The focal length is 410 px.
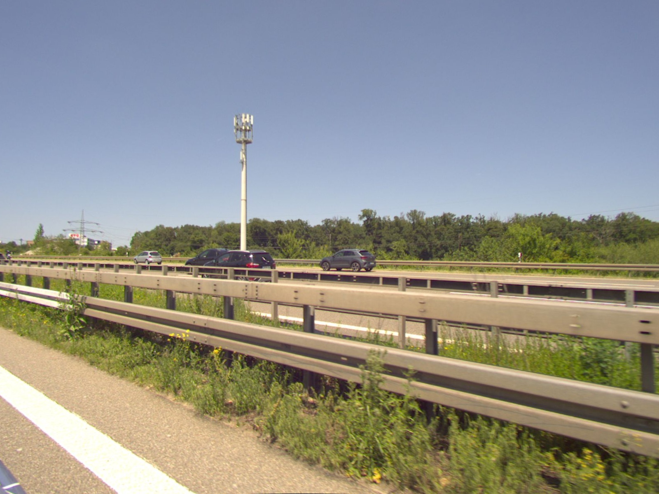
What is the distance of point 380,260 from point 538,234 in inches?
434

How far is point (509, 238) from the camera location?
32.4 meters

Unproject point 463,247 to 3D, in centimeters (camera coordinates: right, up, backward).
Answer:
(1099, -5, -3480)

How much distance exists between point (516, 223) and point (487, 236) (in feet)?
8.11

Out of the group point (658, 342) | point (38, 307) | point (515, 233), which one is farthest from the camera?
point (515, 233)

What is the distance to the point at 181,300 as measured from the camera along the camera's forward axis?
894cm

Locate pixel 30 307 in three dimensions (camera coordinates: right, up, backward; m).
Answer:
(-6.76, -1.34, -8.89)

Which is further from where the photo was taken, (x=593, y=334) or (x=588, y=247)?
(x=588, y=247)

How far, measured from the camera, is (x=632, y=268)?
2185 cm

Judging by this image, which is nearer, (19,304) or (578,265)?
(19,304)

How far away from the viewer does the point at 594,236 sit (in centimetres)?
2695

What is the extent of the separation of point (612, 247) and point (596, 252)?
90 centimetres

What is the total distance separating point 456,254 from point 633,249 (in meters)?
11.6

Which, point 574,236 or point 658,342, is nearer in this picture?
point 658,342

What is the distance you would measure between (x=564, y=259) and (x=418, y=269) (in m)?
8.93

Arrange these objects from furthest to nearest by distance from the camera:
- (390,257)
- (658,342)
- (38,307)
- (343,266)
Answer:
(343,266) > (390,257) > (38,307) > (658,342)

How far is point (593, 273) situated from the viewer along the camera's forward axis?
23159mm

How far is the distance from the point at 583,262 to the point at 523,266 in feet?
16.0

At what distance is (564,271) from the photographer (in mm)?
27286

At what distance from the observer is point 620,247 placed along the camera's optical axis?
26.8 m

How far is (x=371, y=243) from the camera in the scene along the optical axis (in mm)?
36854

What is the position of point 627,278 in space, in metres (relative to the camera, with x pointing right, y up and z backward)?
(14.89, -1.52, -21.59)

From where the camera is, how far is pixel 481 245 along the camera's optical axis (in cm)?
3294
